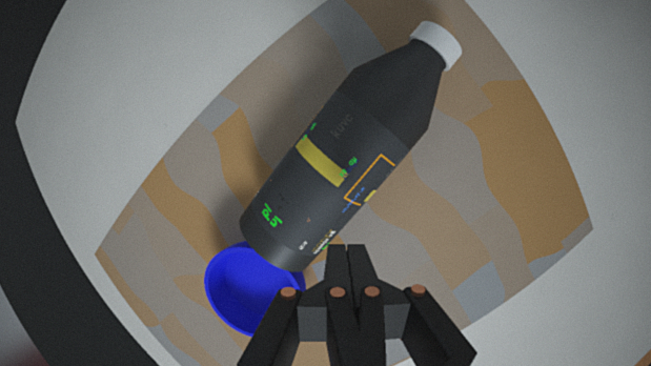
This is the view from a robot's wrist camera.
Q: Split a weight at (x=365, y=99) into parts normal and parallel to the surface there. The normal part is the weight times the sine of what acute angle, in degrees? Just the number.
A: 72
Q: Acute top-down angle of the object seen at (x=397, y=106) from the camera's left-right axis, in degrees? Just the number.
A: 51
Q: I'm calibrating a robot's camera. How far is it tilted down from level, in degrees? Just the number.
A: 77
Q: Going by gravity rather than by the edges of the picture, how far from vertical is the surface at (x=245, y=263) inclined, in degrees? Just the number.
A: 90
